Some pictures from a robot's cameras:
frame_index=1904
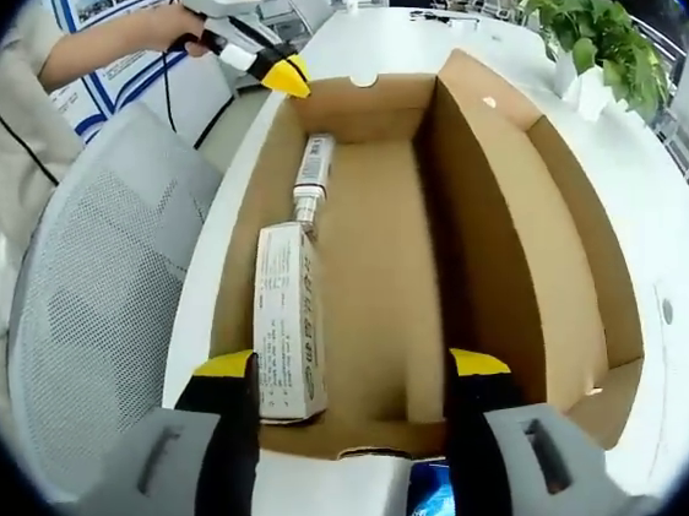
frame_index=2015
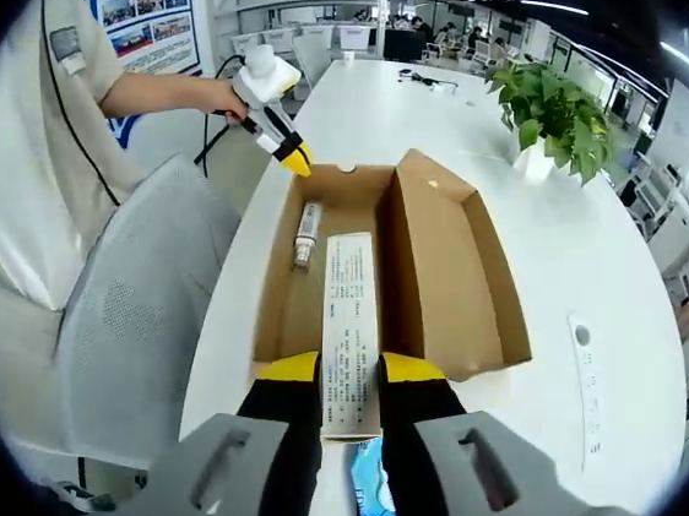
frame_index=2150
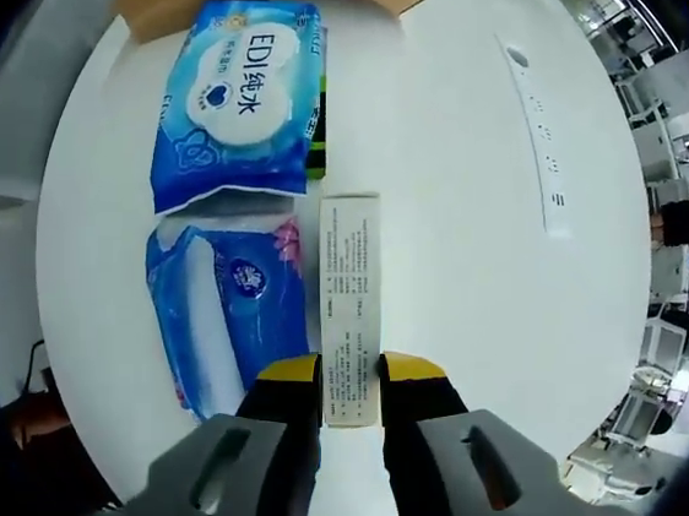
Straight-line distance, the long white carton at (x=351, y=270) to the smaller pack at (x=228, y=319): 6.2 cm.
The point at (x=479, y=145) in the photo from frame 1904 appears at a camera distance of 14.4 cm.
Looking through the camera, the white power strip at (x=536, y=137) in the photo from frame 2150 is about 20.9 cm away.
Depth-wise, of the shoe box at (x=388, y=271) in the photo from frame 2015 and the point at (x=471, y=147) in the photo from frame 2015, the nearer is the shoe box at (x=388, y=271) in the photo from frame 2015.
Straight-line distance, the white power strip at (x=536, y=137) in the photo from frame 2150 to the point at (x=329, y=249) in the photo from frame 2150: 27.6 cm.
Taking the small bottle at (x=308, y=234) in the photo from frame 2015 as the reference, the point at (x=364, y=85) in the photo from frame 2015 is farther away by 52.1 cm.
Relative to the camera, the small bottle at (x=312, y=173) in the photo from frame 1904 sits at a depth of 22.9 cm.
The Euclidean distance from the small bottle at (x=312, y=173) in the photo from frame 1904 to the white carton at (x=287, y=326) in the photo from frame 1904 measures 15.1 cm.
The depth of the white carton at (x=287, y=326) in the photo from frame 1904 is 13.1 cm.
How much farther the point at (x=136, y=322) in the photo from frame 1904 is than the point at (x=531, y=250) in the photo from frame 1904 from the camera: 9.9 cm.
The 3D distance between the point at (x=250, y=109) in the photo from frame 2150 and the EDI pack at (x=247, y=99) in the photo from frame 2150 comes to 0.9 cm.
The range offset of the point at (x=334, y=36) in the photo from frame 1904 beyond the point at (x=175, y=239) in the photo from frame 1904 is 32.1 cm.
